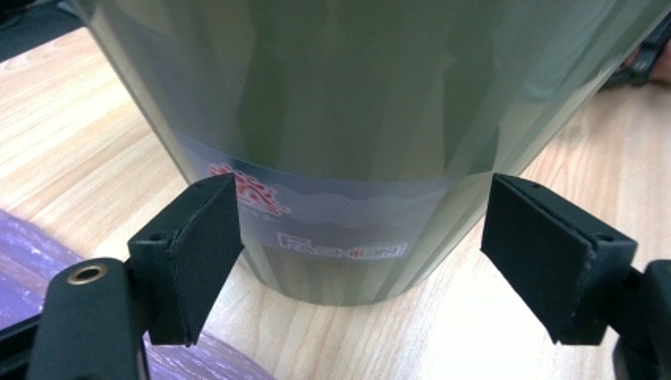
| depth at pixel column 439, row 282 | 20.0 cm |
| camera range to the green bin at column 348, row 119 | 7.0 cm |
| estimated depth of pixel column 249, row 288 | 19.3 cm |
